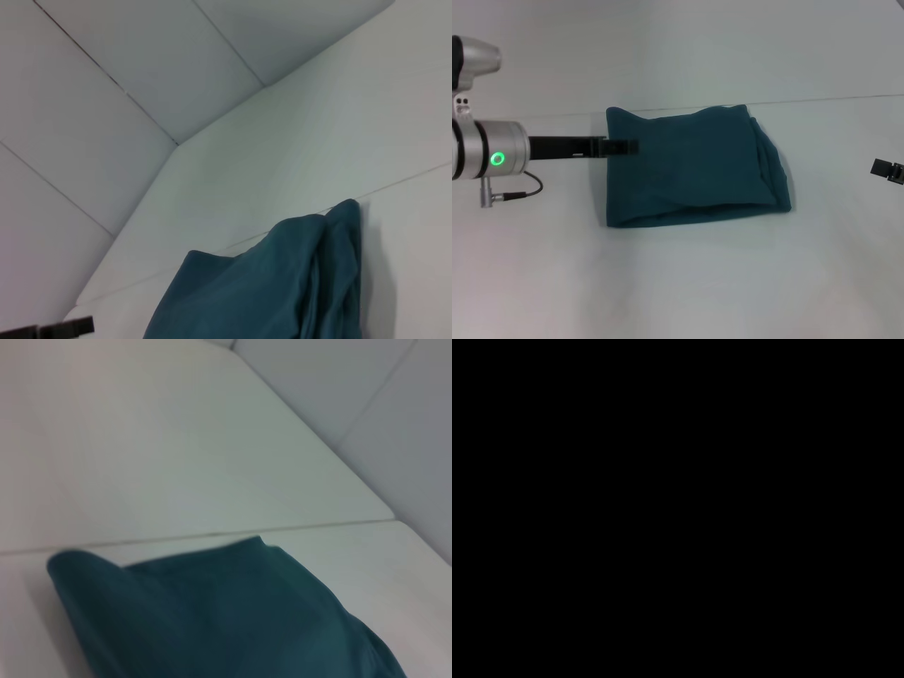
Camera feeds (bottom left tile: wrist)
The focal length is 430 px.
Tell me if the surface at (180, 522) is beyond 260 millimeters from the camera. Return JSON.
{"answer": true}
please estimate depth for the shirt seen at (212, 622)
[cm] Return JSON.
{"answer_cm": 36.9}
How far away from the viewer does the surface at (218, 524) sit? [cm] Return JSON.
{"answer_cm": 49.1}
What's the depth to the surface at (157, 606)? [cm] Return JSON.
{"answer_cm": 35.1}
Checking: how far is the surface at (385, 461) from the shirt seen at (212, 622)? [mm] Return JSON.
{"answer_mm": 599}
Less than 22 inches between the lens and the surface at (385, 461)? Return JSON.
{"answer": false}
